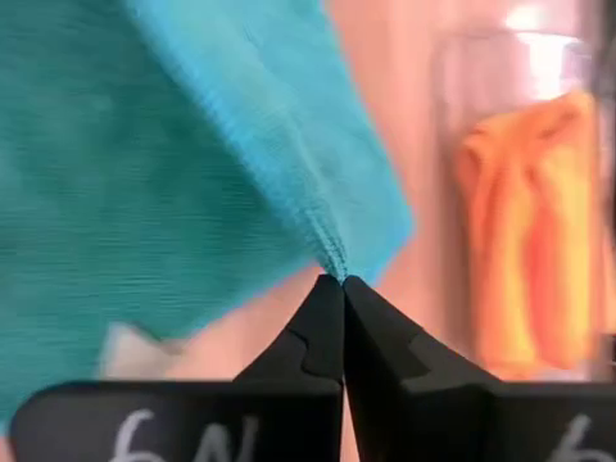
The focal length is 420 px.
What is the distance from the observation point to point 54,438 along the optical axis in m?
0.04

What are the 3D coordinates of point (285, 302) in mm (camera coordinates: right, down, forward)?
(-10, 32, 190)

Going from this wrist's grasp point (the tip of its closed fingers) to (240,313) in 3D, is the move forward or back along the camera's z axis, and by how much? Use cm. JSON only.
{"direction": "forward", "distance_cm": 7.1}

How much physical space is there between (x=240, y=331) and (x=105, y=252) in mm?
64

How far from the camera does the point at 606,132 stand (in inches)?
11.99

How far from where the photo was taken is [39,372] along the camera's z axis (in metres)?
0.15

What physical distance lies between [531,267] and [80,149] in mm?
231

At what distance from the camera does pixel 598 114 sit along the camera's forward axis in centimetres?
30.0

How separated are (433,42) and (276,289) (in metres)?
0.15

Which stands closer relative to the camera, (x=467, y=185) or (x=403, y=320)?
(x=403, y=320)

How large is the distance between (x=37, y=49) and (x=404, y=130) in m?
0.16

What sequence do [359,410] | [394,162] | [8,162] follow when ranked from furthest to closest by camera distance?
[394,162], [8,162], [359,410]

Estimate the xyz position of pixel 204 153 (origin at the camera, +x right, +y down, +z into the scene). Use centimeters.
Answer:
(-4.1, -3.1, 16.5)

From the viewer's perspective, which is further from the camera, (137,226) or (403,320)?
(137,226)

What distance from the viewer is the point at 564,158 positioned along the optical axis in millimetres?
225

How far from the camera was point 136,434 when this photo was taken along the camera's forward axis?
35 mm

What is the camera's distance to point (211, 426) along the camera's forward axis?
0.115 ft

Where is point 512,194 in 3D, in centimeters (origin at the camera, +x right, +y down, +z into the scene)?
(10.9, -2.0, 22.4)

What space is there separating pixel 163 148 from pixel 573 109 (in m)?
0.22

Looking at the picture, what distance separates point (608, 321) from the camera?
265mm

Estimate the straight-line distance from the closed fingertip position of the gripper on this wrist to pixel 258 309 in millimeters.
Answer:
83

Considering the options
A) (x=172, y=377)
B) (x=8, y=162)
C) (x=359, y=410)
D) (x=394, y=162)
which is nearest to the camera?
(x=359, y=410)

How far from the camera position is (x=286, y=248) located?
0.19 metres

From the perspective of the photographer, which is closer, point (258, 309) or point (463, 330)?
point (258, 309)

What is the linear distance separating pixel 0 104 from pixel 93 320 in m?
0.08

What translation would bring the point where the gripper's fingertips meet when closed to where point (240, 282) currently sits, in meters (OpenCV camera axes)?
(-0.038, 0.003, 0.069)

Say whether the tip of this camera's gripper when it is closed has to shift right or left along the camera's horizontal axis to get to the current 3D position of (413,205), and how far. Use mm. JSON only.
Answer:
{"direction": "right", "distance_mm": 47}
